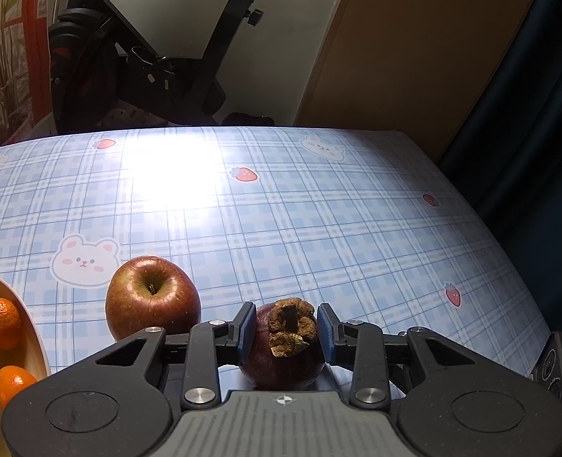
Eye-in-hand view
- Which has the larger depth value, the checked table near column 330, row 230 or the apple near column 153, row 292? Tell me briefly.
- The more distant is the checked table.
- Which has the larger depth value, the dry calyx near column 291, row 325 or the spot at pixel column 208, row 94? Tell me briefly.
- The more distant is the spot at pixel column 208, row 94.
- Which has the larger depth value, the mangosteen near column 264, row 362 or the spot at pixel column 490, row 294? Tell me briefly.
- The more distant is the spot at pixel column 490, row 294.
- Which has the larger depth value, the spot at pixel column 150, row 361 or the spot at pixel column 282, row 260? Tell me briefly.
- The more distant is the spot at pixel column 282, row 260.
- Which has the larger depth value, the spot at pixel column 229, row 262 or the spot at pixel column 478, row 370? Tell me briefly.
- The more distant is the spot at pixel column 229, row 262.
